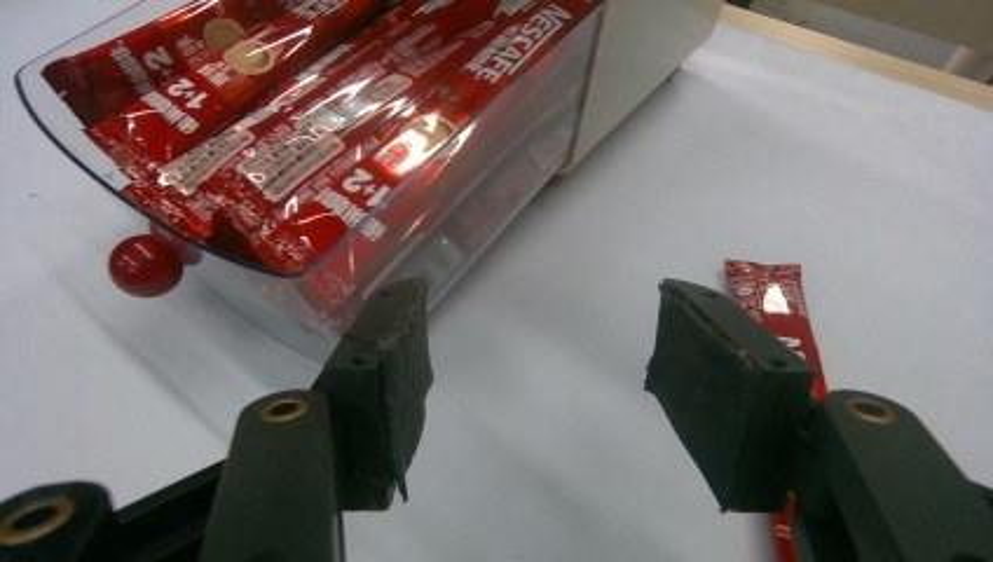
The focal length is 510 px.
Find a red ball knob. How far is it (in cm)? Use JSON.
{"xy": [146, 265], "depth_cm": 13.2}
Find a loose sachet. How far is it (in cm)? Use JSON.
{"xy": [774, 298], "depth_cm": 17.2}
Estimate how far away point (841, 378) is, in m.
0.168
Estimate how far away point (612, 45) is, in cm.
16.6
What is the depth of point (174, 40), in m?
0.159
